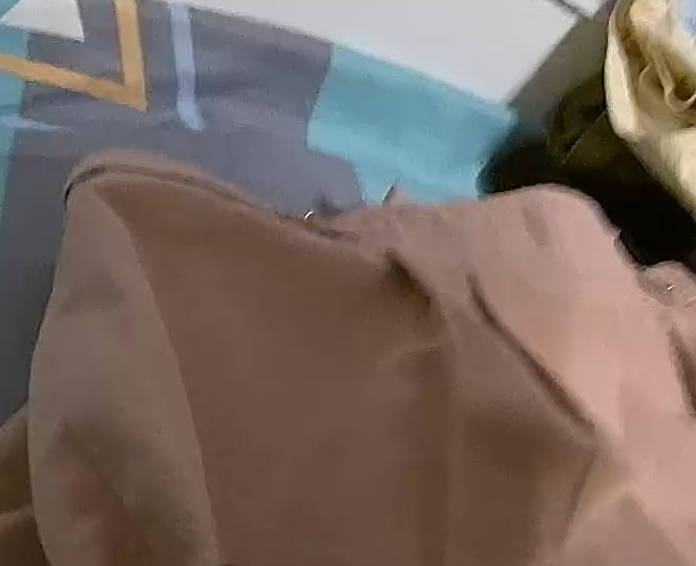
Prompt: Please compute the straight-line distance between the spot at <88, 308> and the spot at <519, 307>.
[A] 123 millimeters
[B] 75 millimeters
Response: A

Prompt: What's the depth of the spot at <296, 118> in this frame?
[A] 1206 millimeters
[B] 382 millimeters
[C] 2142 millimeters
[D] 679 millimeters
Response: B

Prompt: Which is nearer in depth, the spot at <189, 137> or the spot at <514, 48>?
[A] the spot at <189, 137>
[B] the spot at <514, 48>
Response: A

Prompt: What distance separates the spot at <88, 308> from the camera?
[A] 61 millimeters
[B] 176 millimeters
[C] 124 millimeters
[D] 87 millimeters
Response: C

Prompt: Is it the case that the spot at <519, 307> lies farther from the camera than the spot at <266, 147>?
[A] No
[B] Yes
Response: A

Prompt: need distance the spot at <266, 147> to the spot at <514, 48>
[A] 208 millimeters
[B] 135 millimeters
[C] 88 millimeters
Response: A

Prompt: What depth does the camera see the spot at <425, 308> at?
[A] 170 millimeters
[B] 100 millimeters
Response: A

